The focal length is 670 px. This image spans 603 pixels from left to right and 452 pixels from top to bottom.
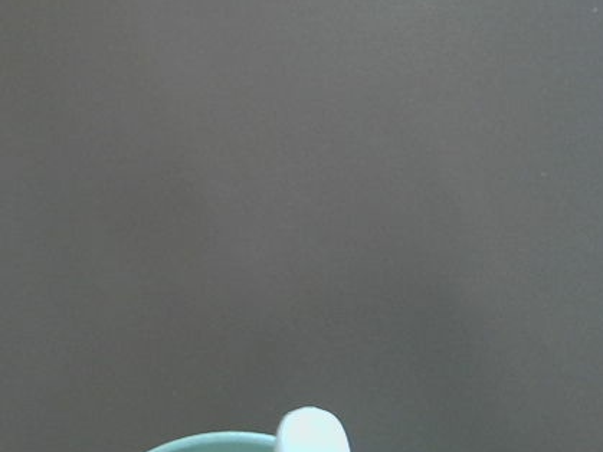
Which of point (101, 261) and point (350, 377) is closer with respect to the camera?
point (350, 377)

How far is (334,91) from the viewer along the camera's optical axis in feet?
0.907

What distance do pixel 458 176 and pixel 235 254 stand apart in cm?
9.3

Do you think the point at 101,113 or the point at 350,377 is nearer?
the point at 350,377

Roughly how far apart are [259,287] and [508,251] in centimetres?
9.5

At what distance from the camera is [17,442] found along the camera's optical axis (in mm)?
270

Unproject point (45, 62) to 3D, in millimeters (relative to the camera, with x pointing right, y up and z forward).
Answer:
(-119, 76, 303)

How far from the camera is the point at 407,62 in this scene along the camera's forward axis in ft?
0.898

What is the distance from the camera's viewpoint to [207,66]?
289 millimetres

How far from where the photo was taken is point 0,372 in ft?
0.912

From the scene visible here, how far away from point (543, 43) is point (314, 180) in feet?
0.335

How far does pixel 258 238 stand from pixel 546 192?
0.111 metres

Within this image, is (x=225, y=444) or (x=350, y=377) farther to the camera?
(x=350, y=377)

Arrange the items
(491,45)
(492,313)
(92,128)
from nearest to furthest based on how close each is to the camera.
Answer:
1. (492,313)
2. (491,45)
3. (92,128)

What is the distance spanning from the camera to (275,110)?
0.279m

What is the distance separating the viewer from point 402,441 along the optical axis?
24.6 centimetres

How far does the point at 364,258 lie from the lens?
26.1 cm

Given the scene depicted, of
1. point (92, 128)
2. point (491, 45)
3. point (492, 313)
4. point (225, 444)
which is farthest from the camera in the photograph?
point (92, 128)

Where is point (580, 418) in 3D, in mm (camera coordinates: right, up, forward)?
(97, -67, 238)

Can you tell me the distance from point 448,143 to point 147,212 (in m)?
0.126

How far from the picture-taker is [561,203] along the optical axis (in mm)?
253

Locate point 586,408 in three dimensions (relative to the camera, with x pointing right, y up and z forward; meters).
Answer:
(0.099, -0.064, 0.238)

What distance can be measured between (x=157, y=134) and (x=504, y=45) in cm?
14.6
